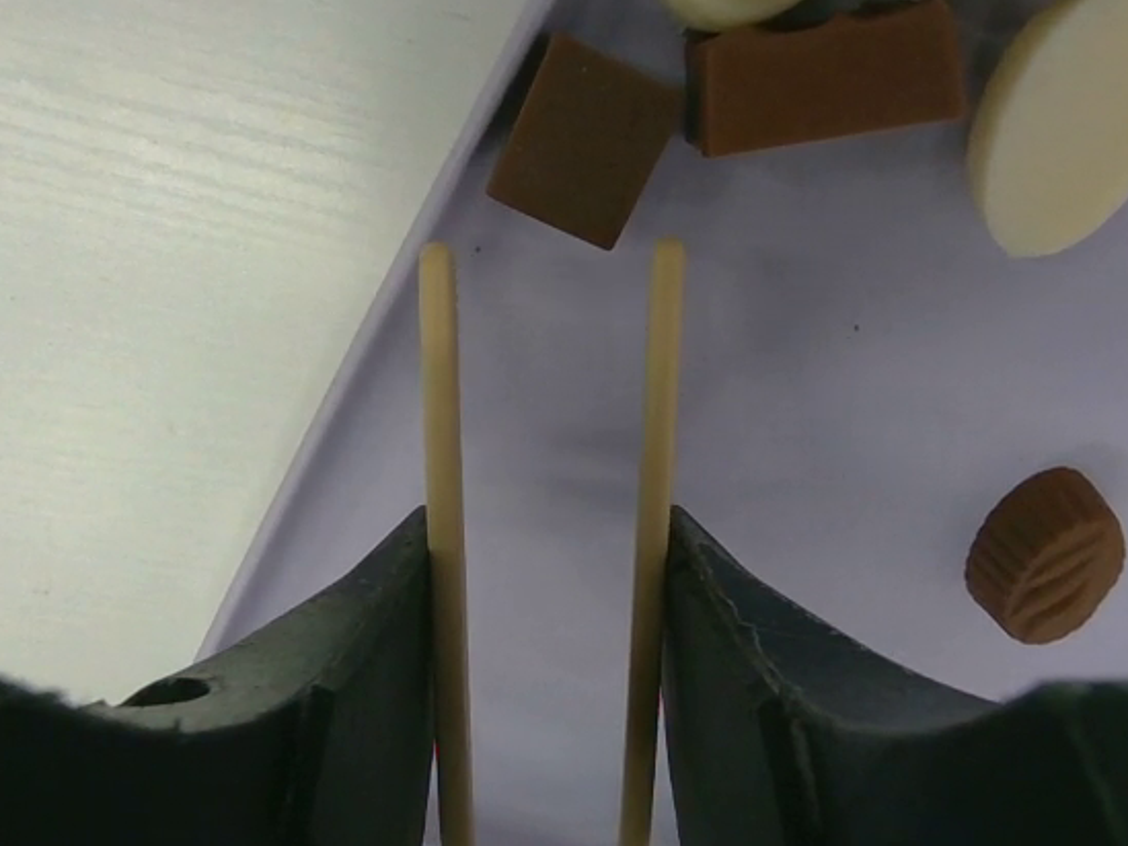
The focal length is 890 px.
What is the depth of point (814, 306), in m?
0.155
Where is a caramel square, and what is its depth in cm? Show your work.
Position in the image: (584, 138)
Opposite edges: (545, 222), (624, 62)
Span in the image = sqrt((624 - 545)^2 + (222 - 62)^2) = 178 px
True span: about 2.4 cm
Distance from the camera = focal length * true span / span in the image = 890 * 2.4 / 178 = 12.0 cm
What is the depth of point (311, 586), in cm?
18.0
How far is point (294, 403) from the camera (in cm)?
15.9
